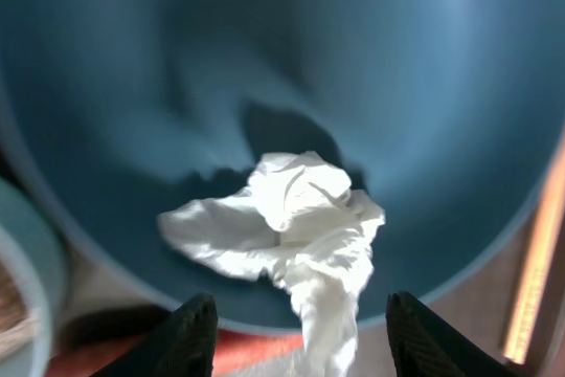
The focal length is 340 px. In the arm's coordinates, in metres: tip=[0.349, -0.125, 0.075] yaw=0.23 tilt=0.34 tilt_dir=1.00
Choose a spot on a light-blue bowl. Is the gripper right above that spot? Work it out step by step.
Light-blue bowl: at (3, 219)
Spot straight below the gripper: (274, 252)
Gap right in the image ≈ -0.088 m
Gap up in the image ≈ 0.020 m
Image right, in the arm's axes = (cos(yaw), sin(yaw)) = (cos(0.23), sin(0.23)) = (0.974, 0.228)
Image up, in the arm's axes = (-sin(yaw), cos(yaw)) = (-0.228, 0.974)
Move = gap right * image right + gap up * image up = -0.088 * (0.974, 0.228) + 0.020 * (-0.228, 0.974) = (-0.090, -0.001) m
Target = tip + move = (0.349, -0.125) + (-0.090, -0.001) = (0.259, -0.126) m
Distance to move = sqrt((-0.090)^2 + (-0.001)^2) = 0.090 m
Lined up (within 0.02 m)? 0.090 >= 0.02, so no
